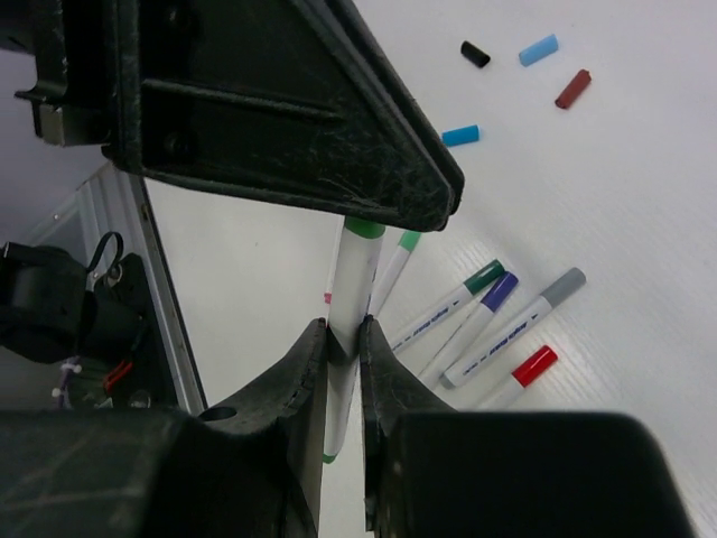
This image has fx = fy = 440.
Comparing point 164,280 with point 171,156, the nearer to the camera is point 171,156.
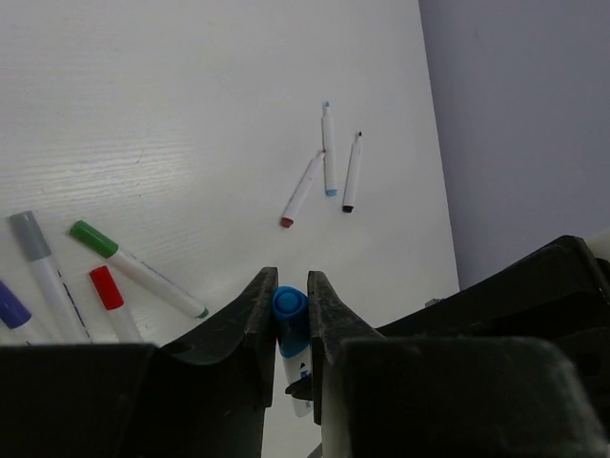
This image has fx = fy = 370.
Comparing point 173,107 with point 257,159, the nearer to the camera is point 173,107.
